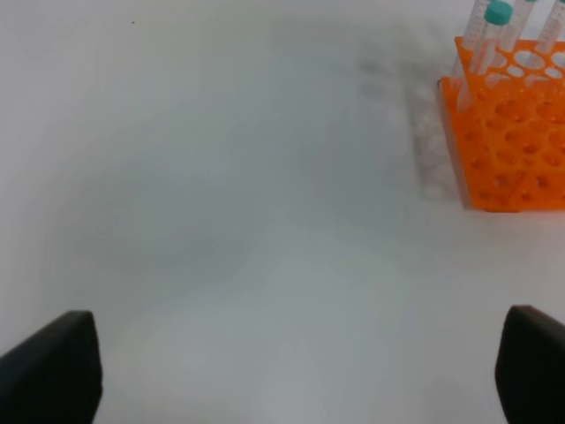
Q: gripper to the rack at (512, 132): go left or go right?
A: Right.
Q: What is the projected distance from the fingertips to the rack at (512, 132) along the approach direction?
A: 34.3 cm.
